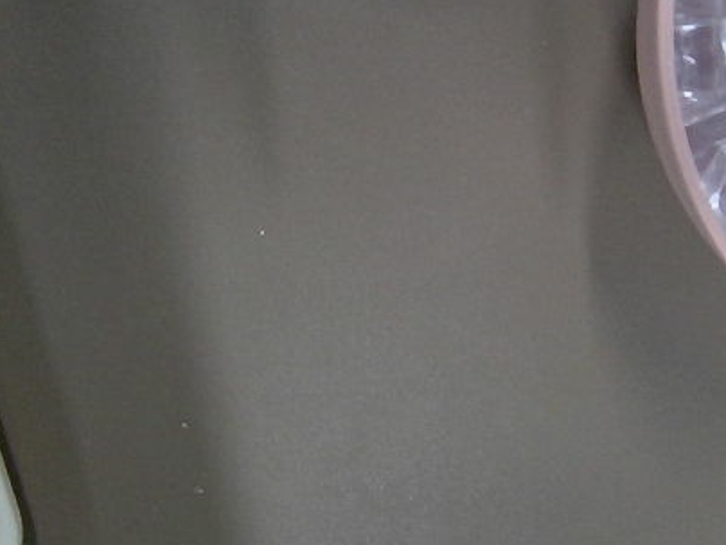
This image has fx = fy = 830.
<question>How far off is the spot at pixel (193, 119) from whoever took this picture?
1) 0.28 meters
2) 0.74 meters
3) 0.17 meters
4) 0.45 meters</question>
<answer>1</answer>
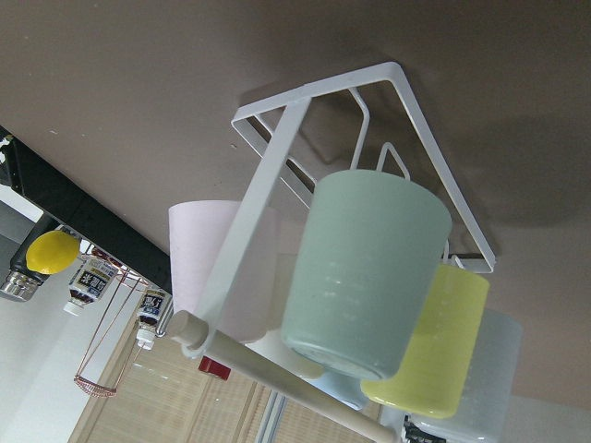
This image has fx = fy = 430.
<question>How far off is the spot at pixel (564, 361) from whoever took this picture?
1) 0.96 meters
2) 0.53 meters</question>
<answer>2</answer>
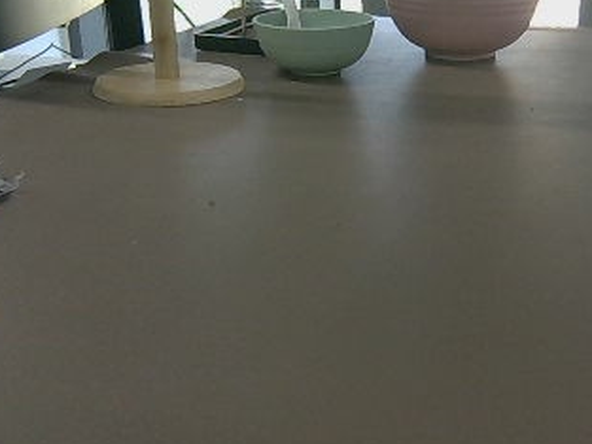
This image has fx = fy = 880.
<question>How far off is the spot at pixel (316, 422) from whoever took this picture?
1) 0.21 meters
2) 0.64 meters
3) 0.12 meters
4) 0.37 meters</question>
<answer>4</answer>
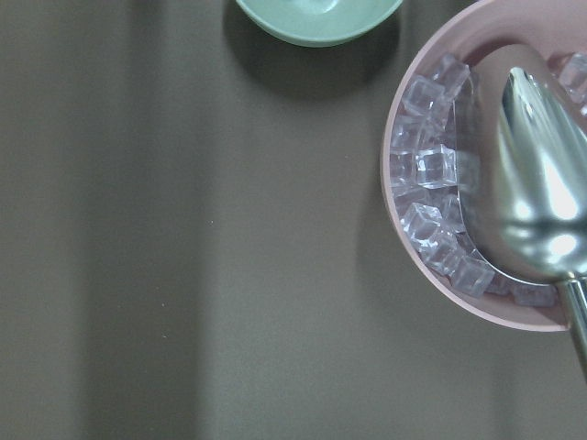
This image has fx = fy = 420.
<question>How far off is the spot at pixel (159, 52) from whoever took this picture?
1) 0.32 meters
2) 0.15 meters
3) 0.70 meters</question>
<answer>1</answer>
